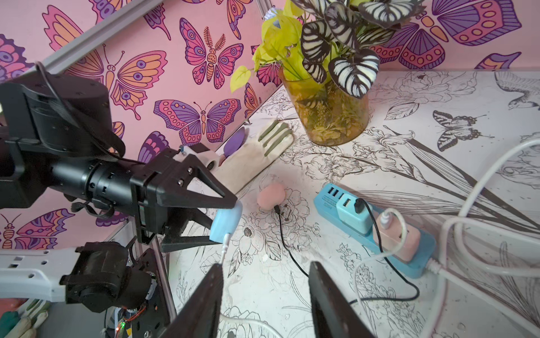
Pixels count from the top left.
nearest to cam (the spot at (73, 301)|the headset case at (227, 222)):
The headset case at (227, 222)
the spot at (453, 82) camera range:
38.3 centimetres
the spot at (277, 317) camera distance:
27.5 centimetres
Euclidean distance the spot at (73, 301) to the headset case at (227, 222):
29.3 centimetres
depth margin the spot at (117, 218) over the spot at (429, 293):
40.3 centimetres
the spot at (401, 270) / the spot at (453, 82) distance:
38.1 centimetres
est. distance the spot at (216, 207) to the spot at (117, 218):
61.0 centimetres
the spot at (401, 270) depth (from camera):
23.2 centimetres
